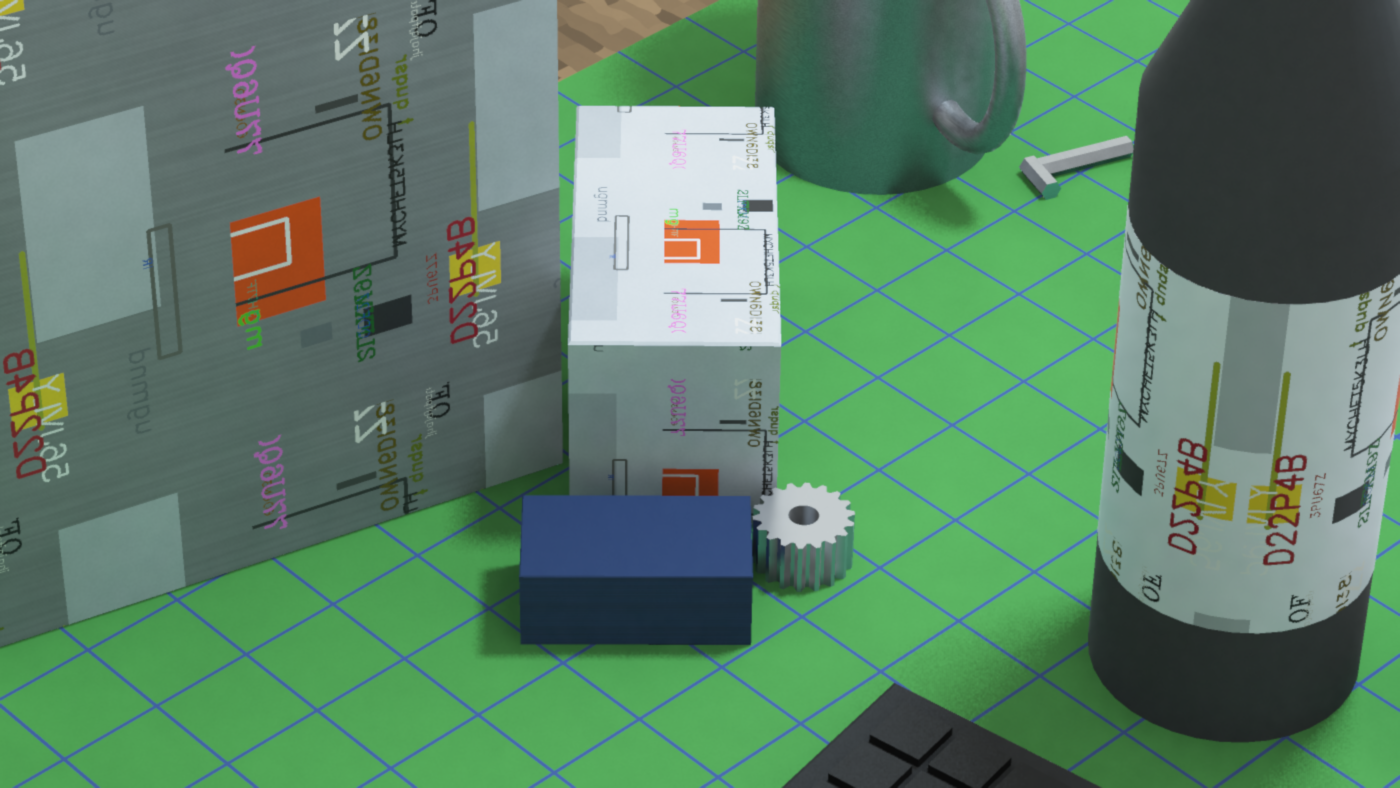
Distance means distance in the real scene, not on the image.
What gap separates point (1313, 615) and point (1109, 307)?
20.1 cm

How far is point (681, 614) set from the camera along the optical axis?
1141mm

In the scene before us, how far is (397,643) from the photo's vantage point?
114.7 centimetres

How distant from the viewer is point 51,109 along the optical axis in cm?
104.9

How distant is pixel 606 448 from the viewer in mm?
1170

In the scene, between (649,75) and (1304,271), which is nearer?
(1304,271)

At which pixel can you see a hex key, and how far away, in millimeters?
[1072,163], 1327 millimeters

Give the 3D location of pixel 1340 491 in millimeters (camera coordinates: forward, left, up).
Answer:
(1071, -168, -25)

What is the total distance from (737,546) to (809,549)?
27mm

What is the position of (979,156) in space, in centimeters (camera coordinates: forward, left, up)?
(133.4, -9.1, 7.7)

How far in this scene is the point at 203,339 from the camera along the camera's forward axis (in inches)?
43.94

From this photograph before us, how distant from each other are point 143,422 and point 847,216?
0.282 meters

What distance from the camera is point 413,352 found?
3.793 feet

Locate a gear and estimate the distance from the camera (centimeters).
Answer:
(802, 537), 116.0 centimeters

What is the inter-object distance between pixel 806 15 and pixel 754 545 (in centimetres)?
20.0

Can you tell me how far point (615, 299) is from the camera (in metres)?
1.163

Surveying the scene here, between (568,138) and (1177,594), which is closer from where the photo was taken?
(1177,594)

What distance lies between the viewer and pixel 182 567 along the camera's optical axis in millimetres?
1159
